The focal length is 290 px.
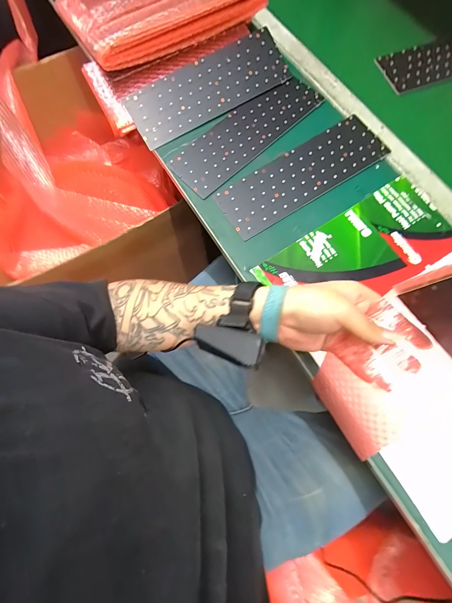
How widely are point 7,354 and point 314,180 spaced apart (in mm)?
450

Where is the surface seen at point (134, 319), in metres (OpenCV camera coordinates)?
(-0.107, 0.022, 0.336)

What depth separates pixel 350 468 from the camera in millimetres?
483

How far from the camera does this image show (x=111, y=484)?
18.4cm

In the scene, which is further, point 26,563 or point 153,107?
point 153,107

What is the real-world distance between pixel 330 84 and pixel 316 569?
120.5cm

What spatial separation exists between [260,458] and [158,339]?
0.895ft

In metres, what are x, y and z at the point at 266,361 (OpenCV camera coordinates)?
(0.135, 0.198, 0.955)

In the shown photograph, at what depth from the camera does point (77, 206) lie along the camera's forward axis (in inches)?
28.83

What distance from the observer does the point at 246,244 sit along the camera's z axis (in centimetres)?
43.2

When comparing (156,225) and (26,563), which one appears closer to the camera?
(26,563)

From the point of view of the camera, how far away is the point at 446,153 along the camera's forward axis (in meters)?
1.479

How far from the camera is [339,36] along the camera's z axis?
1.443 meters

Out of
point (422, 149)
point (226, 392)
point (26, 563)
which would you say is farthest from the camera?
point (422, 149)

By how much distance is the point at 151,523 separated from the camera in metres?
0.188

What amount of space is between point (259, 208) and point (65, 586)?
1.425 ft

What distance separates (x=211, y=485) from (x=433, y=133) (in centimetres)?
193.6

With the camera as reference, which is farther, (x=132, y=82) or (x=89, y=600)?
(x=132, y=82)

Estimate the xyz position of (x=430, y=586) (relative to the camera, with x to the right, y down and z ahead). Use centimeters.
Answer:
(52.6, 73.4, 74.1)

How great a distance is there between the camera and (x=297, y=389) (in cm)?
92.3

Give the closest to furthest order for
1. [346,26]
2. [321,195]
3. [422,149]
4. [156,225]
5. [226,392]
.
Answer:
[321,195], [226,392], [156,225], [346,26], [422,149]

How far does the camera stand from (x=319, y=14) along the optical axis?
4.567ft

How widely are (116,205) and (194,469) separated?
25.41 inches
